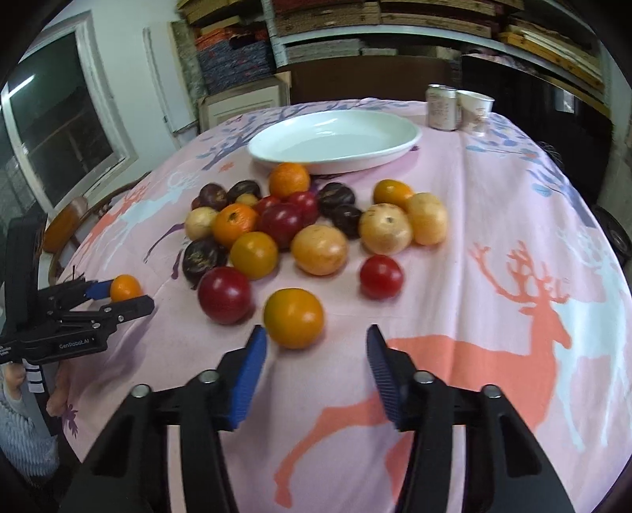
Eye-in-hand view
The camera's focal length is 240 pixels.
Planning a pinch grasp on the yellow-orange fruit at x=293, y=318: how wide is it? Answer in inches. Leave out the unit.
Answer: 1.5
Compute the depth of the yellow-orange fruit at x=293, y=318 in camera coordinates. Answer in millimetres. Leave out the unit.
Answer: 134
